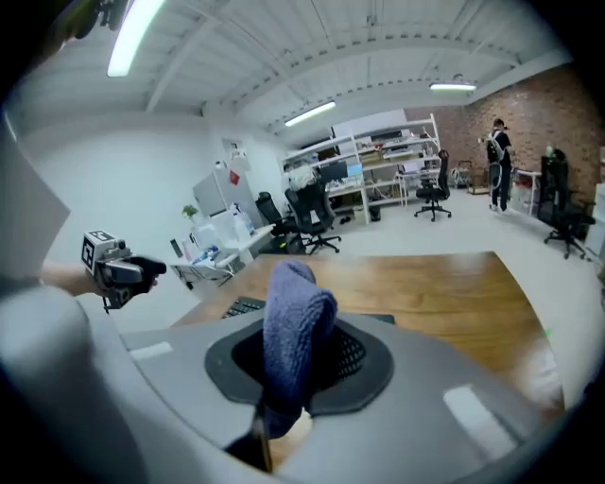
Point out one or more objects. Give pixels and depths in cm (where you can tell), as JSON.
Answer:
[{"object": "cloth", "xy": [295, 331]}, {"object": "keyboard", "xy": [245, 305], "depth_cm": 38.3}]

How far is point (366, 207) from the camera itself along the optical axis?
243.8 centimetres

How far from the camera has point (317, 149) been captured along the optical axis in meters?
3.339

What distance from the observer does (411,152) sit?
2373 mm

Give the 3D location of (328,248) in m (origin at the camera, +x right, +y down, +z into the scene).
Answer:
(0.366, 0.183, 2.194)

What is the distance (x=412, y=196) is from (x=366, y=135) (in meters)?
1.800

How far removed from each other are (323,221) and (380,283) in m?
1.517

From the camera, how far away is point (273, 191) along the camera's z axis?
3.123 metres

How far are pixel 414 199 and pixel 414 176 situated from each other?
0.676 metres

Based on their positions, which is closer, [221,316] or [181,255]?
[221,316]

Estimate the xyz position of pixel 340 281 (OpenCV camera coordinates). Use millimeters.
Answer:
(106, 133, 404)

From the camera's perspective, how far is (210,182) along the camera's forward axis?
4.552 ft

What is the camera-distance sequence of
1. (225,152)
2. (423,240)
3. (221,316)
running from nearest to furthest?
(221,316), (423,240), (225,152)

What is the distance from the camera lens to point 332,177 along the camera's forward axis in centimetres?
291.6

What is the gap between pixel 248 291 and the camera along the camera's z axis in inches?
19.14

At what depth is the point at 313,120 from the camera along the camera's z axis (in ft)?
10.510

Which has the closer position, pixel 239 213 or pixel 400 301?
pixel 400 301

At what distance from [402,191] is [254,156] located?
333.1 centimetres
